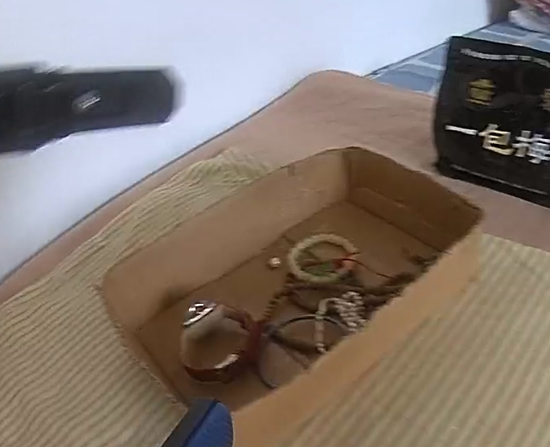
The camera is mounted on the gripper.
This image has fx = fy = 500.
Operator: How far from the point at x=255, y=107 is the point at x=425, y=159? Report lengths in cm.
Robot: ~29 cm.
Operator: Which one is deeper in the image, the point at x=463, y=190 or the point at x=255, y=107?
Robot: The point at x=255, y=107.
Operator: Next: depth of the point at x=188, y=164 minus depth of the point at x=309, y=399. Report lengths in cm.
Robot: ~33 cm.
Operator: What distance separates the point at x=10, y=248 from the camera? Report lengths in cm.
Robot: ~52 cm.
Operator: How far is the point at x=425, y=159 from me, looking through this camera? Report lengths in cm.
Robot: ~55 cm.
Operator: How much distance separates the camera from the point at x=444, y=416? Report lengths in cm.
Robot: ~28 cm.
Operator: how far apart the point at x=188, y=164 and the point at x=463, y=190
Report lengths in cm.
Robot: ~33 cm.
